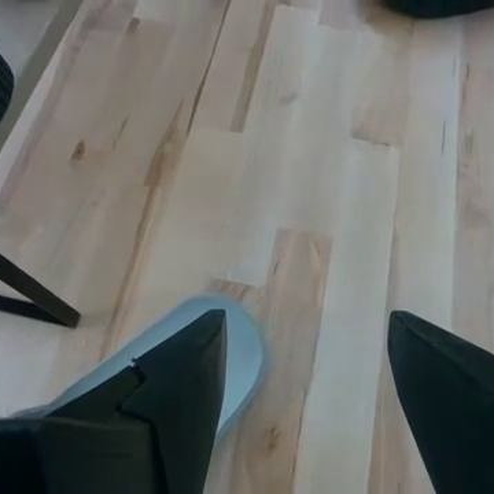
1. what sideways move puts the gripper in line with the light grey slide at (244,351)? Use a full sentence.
Lining my fingers up with the light grey slide at (244,351) takes a sideways move of 0.025 m left.
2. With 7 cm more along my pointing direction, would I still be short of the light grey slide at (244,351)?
yep
